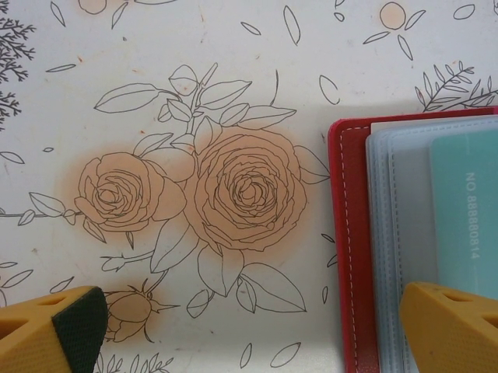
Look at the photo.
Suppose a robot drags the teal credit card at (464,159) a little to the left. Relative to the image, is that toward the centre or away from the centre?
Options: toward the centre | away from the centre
toward the centre
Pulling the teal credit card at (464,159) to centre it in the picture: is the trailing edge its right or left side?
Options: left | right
right
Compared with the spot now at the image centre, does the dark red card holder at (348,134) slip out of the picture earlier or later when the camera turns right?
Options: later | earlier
later
